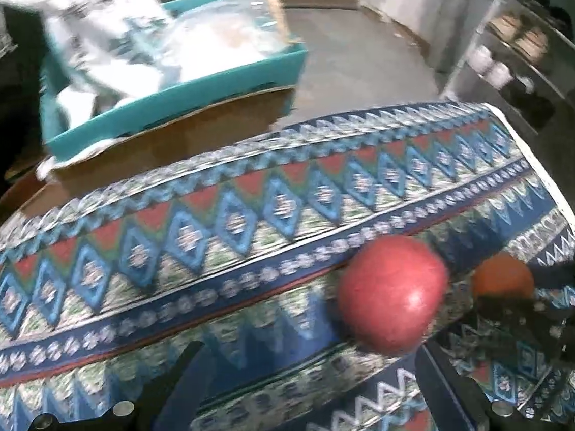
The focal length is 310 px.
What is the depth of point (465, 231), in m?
0.27
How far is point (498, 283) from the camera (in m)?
0.17
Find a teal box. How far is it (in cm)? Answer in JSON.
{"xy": [172, 95], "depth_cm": 28.9}
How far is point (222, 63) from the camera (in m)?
0.33
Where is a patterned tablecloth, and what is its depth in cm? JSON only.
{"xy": [161, 274], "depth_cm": 18.9}
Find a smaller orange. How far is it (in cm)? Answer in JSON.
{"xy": [502, 276], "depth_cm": 17.4}
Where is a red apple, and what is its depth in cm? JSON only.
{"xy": [390, 294], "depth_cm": 16.1}
